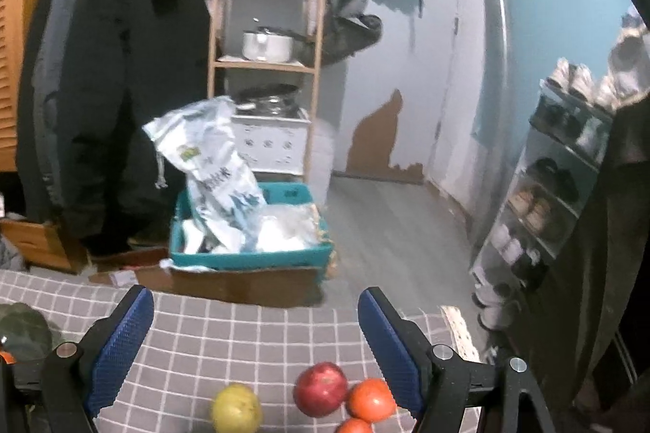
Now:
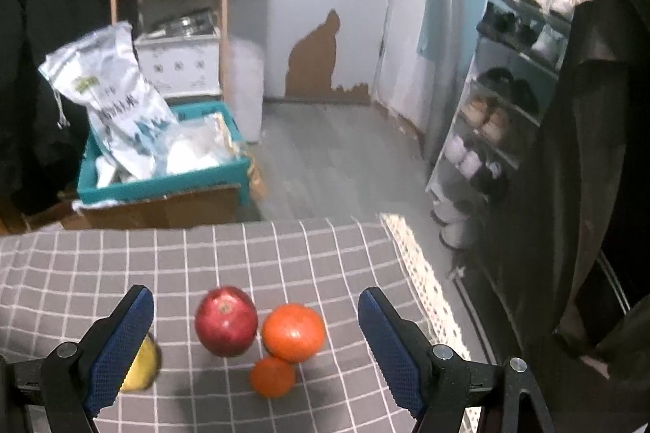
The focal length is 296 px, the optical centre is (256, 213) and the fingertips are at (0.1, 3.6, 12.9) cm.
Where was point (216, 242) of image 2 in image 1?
[312, 323]
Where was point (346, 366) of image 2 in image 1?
[407, 427]
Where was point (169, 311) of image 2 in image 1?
[269, 377]
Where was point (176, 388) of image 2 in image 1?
out of view
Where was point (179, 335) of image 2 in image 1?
[277, 398]
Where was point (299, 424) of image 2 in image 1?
out of view
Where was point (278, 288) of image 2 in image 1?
[359, 364]
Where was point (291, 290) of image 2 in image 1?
[369, 366]
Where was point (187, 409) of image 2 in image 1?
out of view
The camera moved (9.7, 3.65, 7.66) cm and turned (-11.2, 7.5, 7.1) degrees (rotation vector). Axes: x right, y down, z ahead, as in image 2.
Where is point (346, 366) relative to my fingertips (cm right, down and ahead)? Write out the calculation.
In image 1: (407, 427)
Lens distortion: too large to triangulate
Depth by eye ≈ 28.7 cm
Right of the camera ≈ 10.0 cm
Down from the camera ≈ 17.1 cm
Offset = (right, down, depth) - fingertips = (10.0, 17.1, 28.7) - (0.1, 3.6, 12.9) = (9.9, 13.5, 15.8) cm
If I closed now, would that point be between the fingertips? no
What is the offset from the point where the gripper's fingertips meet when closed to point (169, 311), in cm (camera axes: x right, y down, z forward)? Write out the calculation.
In image 1: (269, 377)
Lens distortion: too large to triangulate
Depth by eye ≈ 33.8 cm
Right of the camera ≈ -10.7 cm
Down from the camera ≈ 12.1 cm
Offset = (right, down, depth) - fingertips = (-10.7, 12.1, 33.8) - (0.1, 3.6, 12.9) = (-10.8, 8.5, 20.9) cm
If I closed now, would that point be between the fingertips? no
